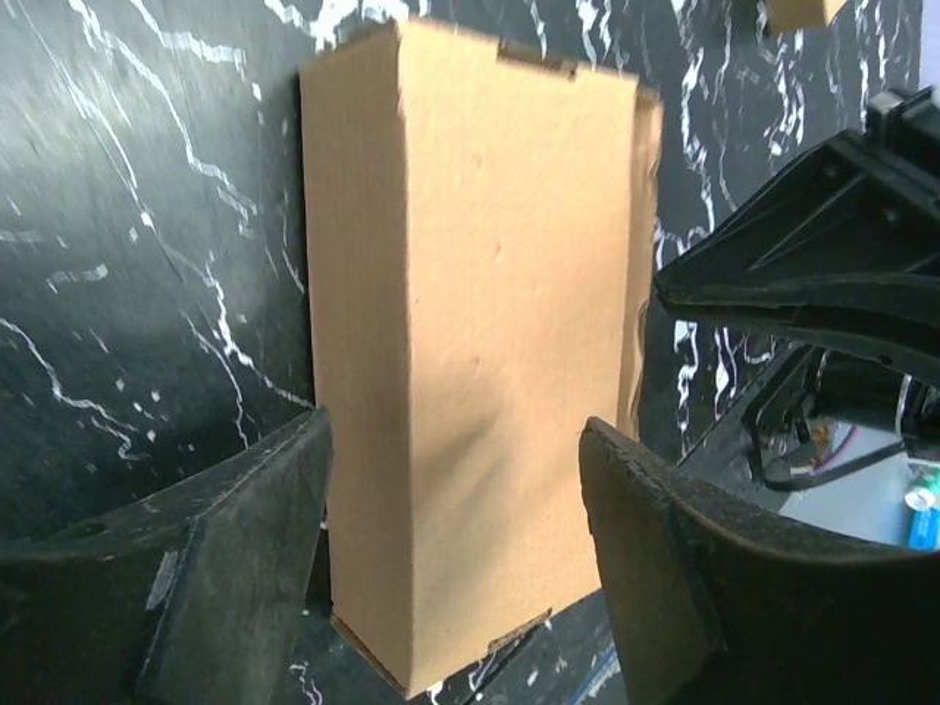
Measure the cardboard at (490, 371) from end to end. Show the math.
Actual size ≈ 17.8 cm
Endpoints: (478, 36), (500, 644)
Apparent size = √((500 - 478)² + (644 - 36)²) = 608 px
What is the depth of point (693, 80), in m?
0.288
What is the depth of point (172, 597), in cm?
6.8
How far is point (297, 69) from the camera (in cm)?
16.8
